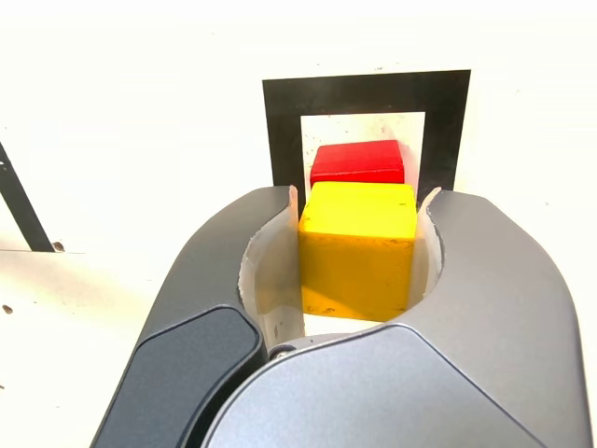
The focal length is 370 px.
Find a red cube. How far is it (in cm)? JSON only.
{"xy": [359, 163], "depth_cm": 16.4}
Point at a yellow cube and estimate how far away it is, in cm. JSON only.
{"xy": [357, 247], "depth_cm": 11.6}
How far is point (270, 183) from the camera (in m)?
0.21
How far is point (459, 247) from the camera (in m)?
0.08
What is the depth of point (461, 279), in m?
0.07
